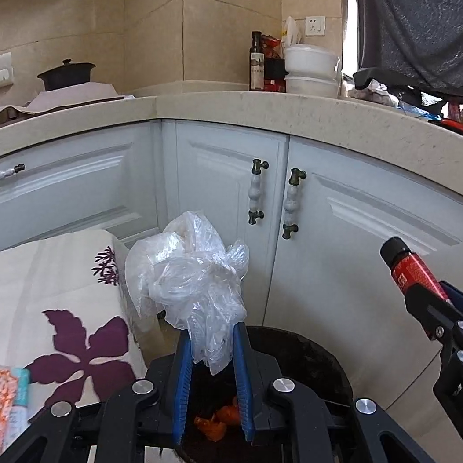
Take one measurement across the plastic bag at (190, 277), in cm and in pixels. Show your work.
Actual size ≈ 5.8 cm
Edges: (144, 239), (241, 320)
Apparent size = sqrt((241 - 144)^2 + (320 - 239)^2) = 126 px
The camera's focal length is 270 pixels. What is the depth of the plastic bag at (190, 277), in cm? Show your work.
Distance from the camera = focal length * actual size / apparent size = 270 * 5.8 / 126 = 12.4 cm
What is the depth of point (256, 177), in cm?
41.7
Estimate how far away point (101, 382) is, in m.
0.164
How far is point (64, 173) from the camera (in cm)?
53.3
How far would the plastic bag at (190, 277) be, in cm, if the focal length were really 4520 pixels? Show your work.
Distance from the camera = focal length * actual size / apparent size = 4520 * 5.8 / 126 = 208.1 cm
